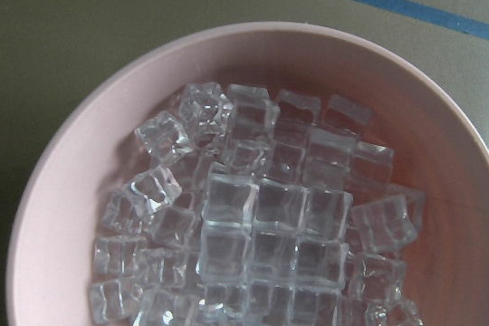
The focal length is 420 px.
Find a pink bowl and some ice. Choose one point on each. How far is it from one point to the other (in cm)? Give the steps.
Pink bowl: pixel (461, 278), depth ≈ 20.5 cm
Ice: pixel (115, 252), depth ≈ 20.5 cm
Gap in the image plane ≈ 17.0 cm
Depth gap = 20.5 - 20.5 = 0.0 cm
Distance = √(gap in the image plane² + depth gap²) = √(17.0² + 0.0²) = 17.0 cm
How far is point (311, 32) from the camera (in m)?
0.165
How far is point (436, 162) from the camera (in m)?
0.203
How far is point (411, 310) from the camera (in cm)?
22.3
